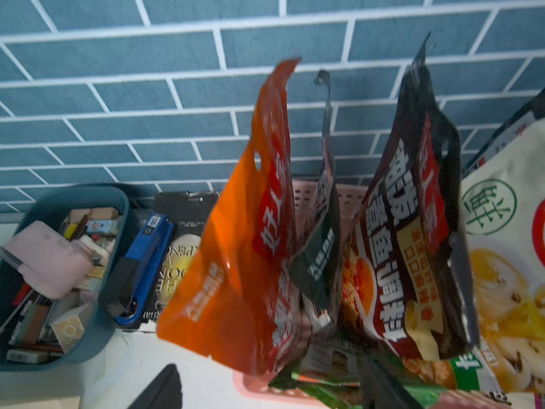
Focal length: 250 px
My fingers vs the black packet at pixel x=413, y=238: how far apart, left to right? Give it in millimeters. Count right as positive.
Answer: 122
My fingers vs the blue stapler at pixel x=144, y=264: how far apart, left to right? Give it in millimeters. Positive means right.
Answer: -170
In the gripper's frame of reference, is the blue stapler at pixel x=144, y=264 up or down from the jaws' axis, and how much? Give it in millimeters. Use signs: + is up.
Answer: -108
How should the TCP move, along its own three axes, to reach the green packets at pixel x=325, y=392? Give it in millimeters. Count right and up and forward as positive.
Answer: [51, -124, 72]
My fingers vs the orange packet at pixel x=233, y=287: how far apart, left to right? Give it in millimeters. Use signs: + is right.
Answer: -16
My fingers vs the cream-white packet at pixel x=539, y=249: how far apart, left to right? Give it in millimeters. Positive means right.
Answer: 215
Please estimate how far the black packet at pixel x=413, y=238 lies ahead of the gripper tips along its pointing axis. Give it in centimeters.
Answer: 12.2
